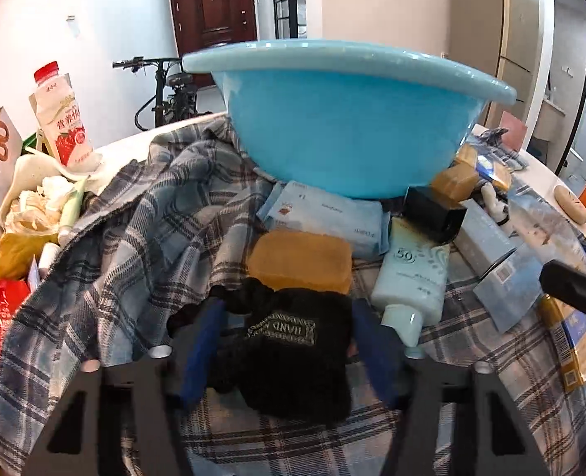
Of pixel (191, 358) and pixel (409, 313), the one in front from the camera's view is pixel (191, 358).
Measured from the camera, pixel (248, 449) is 9 centimeters away.
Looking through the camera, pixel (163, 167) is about 17 centimeters away.
